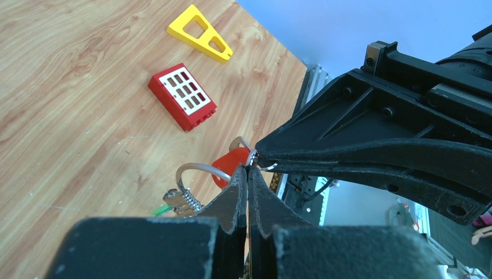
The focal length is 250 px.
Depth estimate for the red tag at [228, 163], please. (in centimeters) 17.0
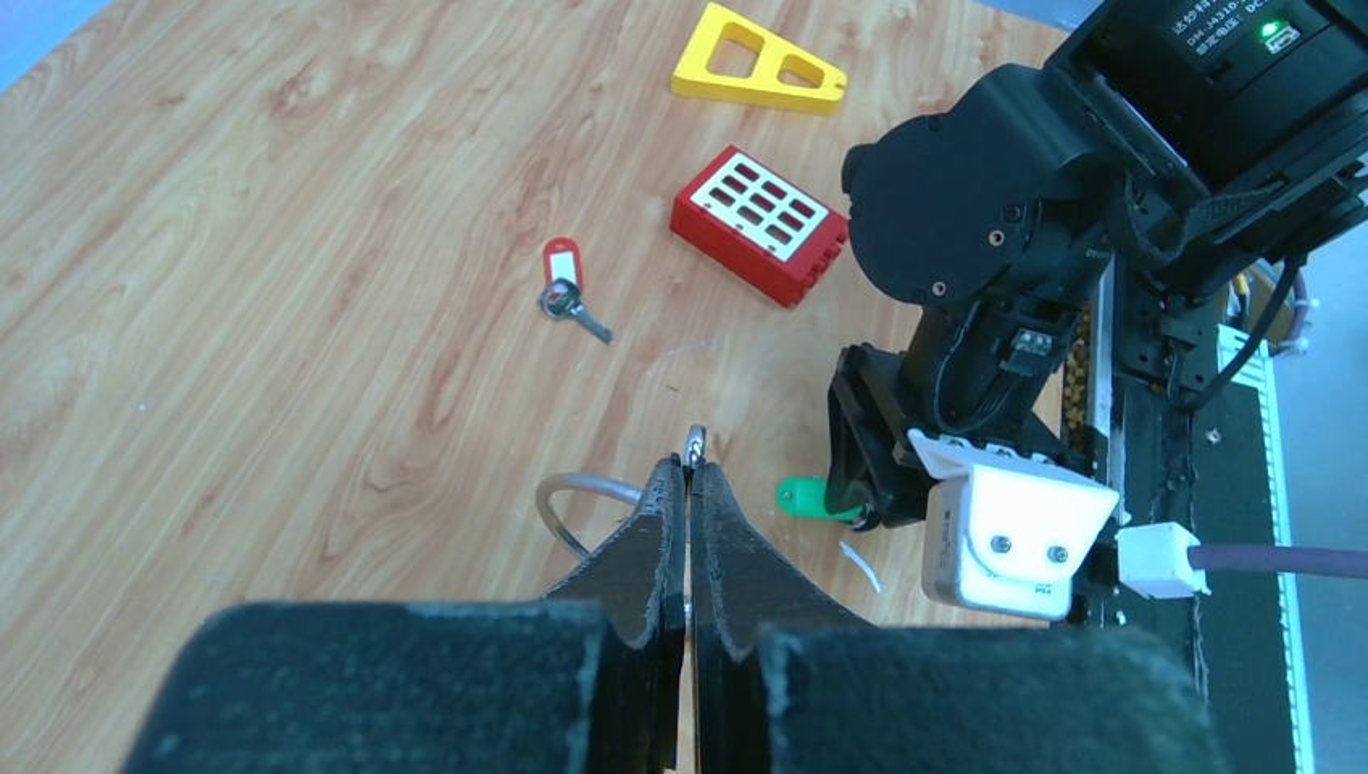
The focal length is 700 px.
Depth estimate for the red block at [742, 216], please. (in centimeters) 43.7
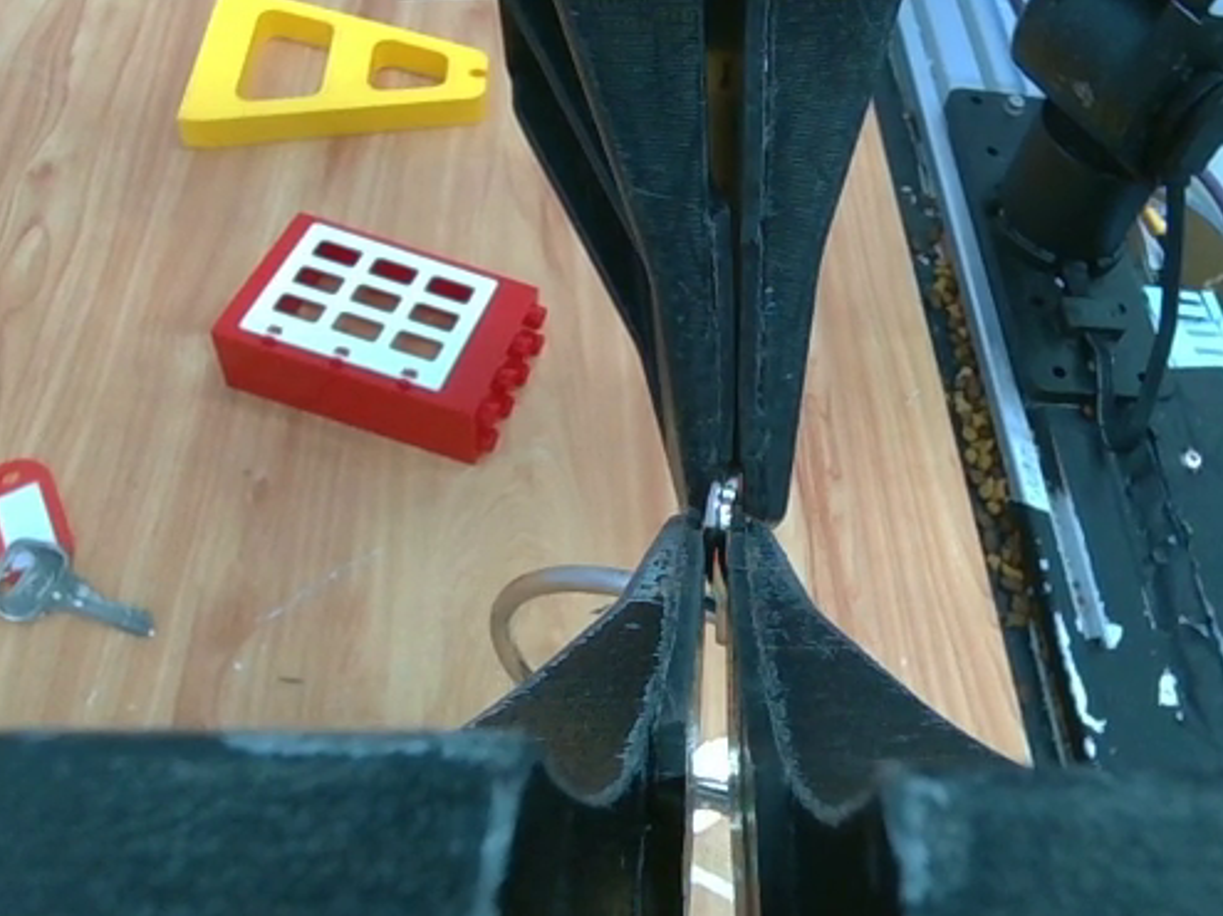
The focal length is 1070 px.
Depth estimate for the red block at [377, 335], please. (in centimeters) 37.6
